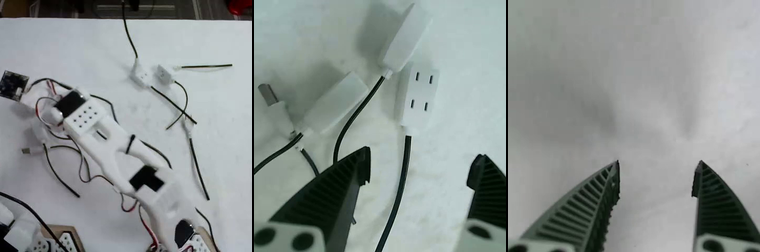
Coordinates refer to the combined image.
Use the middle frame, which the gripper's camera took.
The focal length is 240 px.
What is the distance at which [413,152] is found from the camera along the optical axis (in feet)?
0.75

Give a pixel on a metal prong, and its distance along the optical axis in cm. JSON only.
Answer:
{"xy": [267, 95], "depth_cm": 19.3}

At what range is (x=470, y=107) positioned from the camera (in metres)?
0.24

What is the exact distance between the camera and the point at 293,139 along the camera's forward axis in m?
0.20

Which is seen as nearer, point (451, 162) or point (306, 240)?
point (306, 240)

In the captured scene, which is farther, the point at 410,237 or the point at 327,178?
the point at 410,237

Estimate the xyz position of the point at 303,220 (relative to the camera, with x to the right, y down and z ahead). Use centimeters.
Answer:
(-2.6, 3.2, 8.3)

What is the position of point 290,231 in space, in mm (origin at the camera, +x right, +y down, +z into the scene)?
(-28, 33, 75)

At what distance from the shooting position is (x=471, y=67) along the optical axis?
0.803 ft

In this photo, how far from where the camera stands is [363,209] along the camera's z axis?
216mm

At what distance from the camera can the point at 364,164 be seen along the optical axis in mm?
124

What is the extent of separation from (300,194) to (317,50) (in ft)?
0.50

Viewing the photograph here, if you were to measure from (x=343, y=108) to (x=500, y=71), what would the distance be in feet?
0.56

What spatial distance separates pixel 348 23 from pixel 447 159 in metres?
0.16

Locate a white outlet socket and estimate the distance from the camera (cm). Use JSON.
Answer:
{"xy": [418, 94], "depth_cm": 21.5}

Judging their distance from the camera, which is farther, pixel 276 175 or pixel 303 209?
pixel 276 175

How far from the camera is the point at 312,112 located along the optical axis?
0.19 m

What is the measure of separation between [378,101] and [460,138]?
91 millimetres

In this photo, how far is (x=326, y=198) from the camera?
0.10 meters
